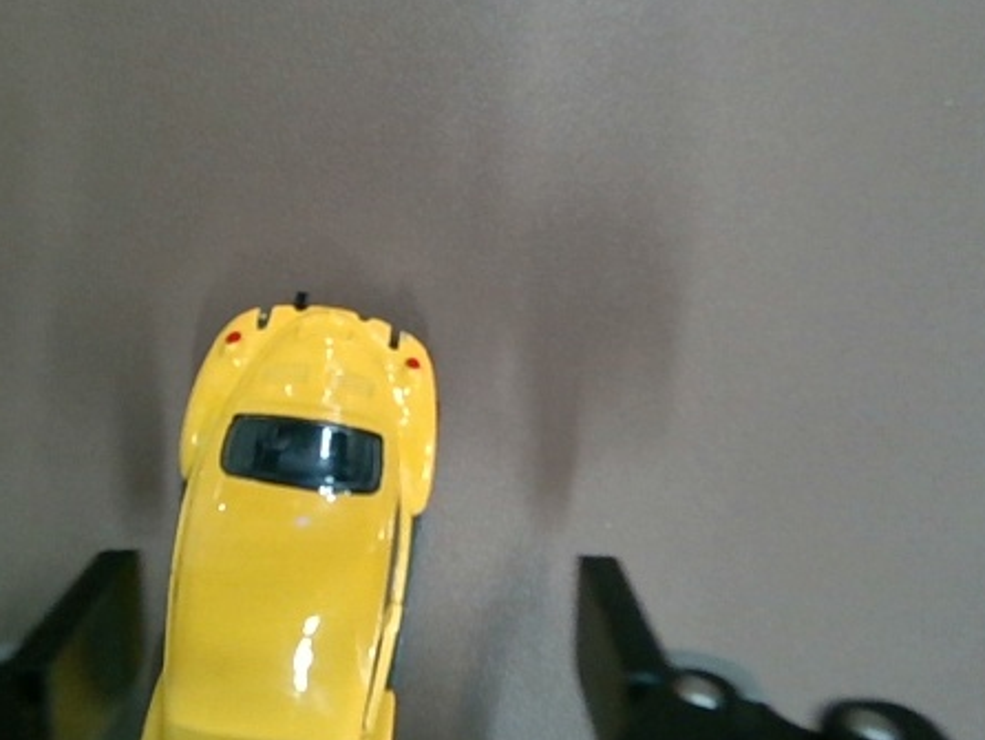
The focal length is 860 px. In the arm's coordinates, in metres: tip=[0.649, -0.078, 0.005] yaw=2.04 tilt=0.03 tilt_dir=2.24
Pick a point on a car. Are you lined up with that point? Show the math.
Car: pixel (308, 447)
Where the gripper would land: (366, 584)
Gap right in the picture: about -0.009 m
Gap up in the picture: about 0.034 m
Picture right, in the arm's axes = (cos(yaw), sin(yaw)) = (cos(2.04), sin(2.04)) = (-0.452, 0.892)
Picture up, in the arm's axes = (-sin(yaw), cos(yaw)) = (-0.892, -0.452)
Move = gap right * picture right + gap up * picture up = -0.009 * (-0.452, 0.892) + 0.034 * (-0.892, -0.452) = (-0.026, -0.023) m
Goal = tip + move = (0.649, -0.078) + (-0.026, -0.023) = (0.623, -0.101) m
Distance to move = sqrt((-0.026)^2 + (-0.023)^2) = 0.035 m
Lined up (within 0.02 m)? 0.035 >= 0.02, so no
